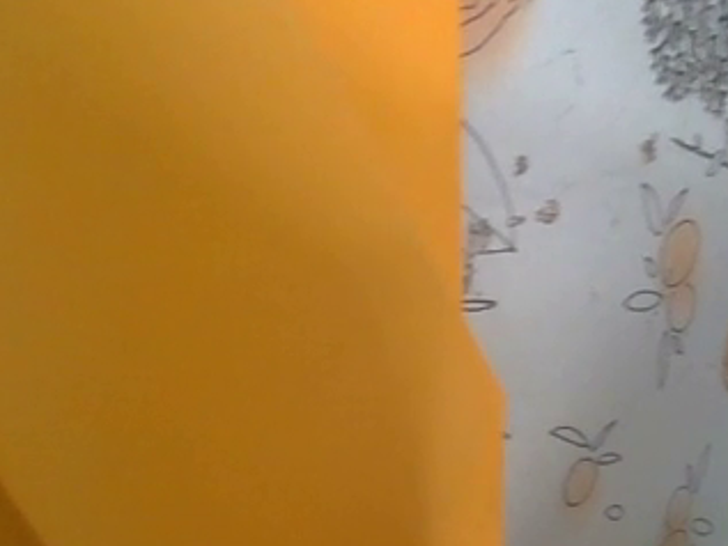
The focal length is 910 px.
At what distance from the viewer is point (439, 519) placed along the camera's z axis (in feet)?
0.29

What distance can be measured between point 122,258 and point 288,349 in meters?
0.02

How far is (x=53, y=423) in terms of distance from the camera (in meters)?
0.07

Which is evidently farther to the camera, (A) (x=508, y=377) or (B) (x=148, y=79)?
(A) (x=508, y=377)

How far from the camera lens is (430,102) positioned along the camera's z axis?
0.09 metres

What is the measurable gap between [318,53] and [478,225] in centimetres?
4.2

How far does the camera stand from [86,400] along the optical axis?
67 mm

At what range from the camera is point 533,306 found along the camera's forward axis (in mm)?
122

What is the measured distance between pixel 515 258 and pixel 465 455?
0.04m

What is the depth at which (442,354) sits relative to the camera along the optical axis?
8.7 cm

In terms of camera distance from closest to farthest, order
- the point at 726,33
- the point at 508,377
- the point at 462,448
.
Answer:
the point at 462,448, the point at 508,377, the point at 726,33

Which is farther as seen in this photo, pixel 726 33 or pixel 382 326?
pixel 726 33

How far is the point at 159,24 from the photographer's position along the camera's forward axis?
6.6 cm

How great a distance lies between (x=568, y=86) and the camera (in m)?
0.12

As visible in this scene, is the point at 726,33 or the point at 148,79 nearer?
the point at 148,79

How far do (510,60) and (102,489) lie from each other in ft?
0.23

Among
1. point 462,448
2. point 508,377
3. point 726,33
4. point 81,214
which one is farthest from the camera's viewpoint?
point 726,33

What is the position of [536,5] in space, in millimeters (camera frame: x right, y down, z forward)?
(21, -33, 112)

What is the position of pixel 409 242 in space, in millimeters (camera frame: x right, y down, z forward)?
(4, -3, 83)

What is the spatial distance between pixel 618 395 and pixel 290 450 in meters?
0.08

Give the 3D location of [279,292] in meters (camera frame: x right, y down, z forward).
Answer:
(-0.007, 0.002, 0.075)

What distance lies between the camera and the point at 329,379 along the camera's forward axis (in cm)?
7.9

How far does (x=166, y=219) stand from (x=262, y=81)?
0.042 feet
